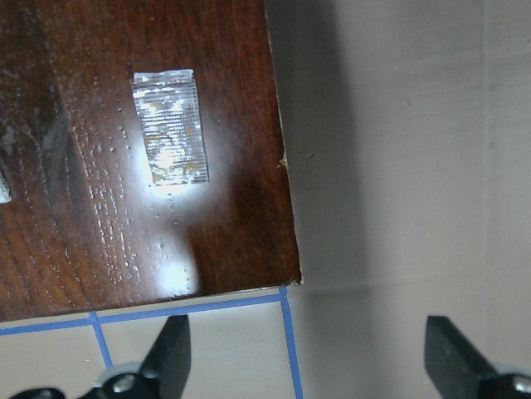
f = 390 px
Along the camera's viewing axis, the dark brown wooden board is 8.8 in out.
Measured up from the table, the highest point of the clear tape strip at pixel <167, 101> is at 7.9 in.
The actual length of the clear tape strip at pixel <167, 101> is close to 2.3 in.
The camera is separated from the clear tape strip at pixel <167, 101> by 8.0 in.
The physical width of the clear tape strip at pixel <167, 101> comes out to 1.3 in.
